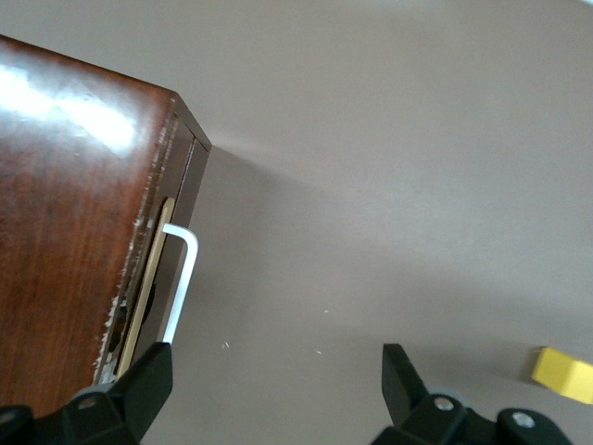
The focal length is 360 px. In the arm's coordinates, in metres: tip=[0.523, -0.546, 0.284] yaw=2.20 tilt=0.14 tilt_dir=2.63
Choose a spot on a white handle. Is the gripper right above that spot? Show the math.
White handle: at (171, 229)
Spot straight below the gripper: (261, 269)
Error right in the picture ≈ -0.075 m
Error up in the picture ≈ 0.058 m
Picture right, in the arm's axes = (cos(yaw), sin(yaw)) = (cos(2.20), sin(2.20)) = (-0.589, 0.808)
Picture up, in the arm's axes = (-sin(yaw), cos(yaw)) = (-0.808, -0.589)
Move = error right × picture right + error up × picture up = -0.075 × (-0.589, 0.808) + 0.058 × (-0.808, -0.589) = (-0.003, -0.095) m
Goal = tip + move = (0.523, -0.546) + (-0.003, -0.095) = (0.520, -0.641) m
Length of the move = √((-0.003)² + (-0.095)²) = 0.095 m
Lined up (within 0.02 m)? 0.095 ≥ 0.02, so no
